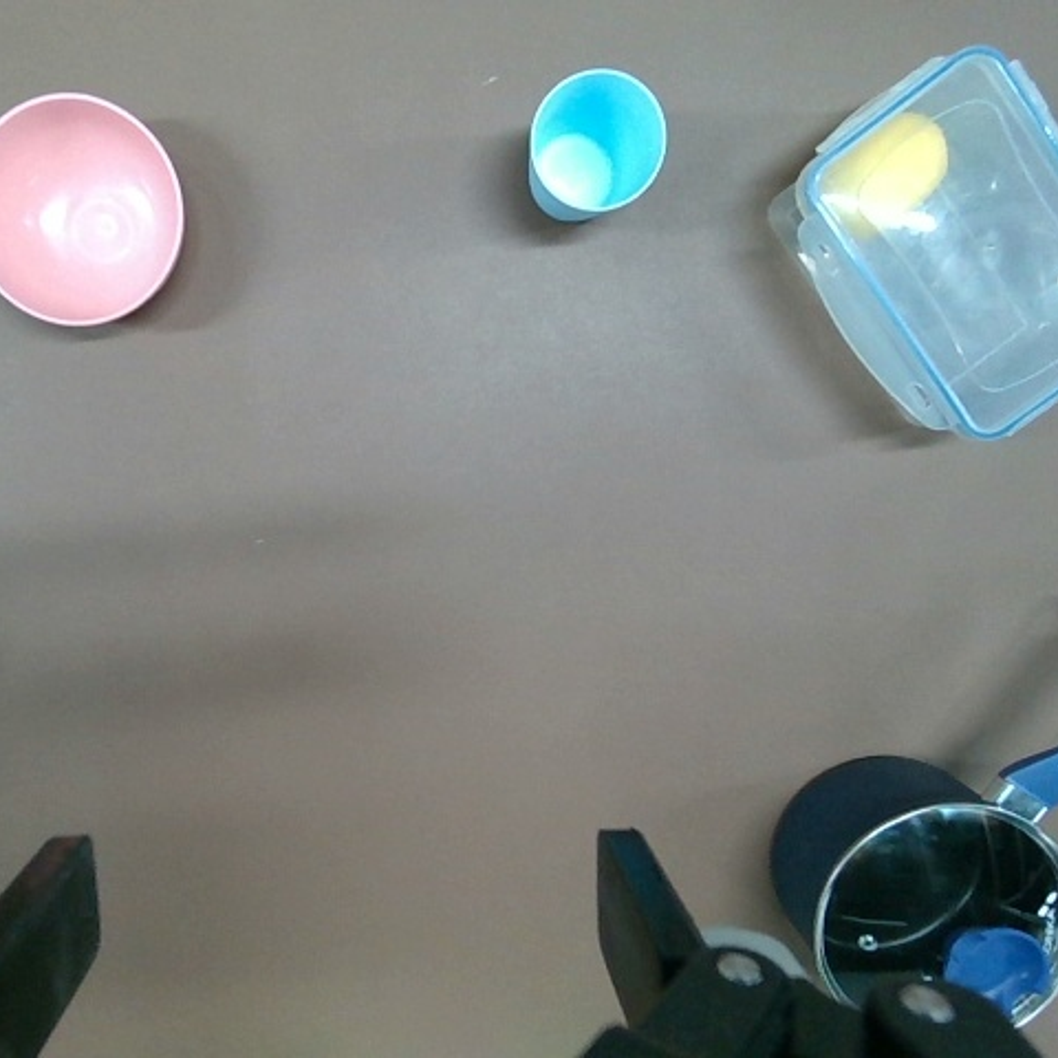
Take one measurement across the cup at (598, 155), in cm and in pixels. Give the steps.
Physical size: about 9.2 cm
Opposite edges: (598, 69), (598, 214)
Apparent size = 214 - 69 = 145 px
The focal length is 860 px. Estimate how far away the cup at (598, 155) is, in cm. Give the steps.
Distance from the camera = focal length * physical size / apparent size = 860 * 9.2 / 145 = 54.6 cm
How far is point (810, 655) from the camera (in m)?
0.60
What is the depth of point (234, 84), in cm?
54.7
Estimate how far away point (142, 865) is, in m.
0.64
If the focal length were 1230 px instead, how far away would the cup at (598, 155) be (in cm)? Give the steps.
Distance from the camera = focal length * physical size / apparent size = 1230 * 9.2 / 145 = 78.0 cm
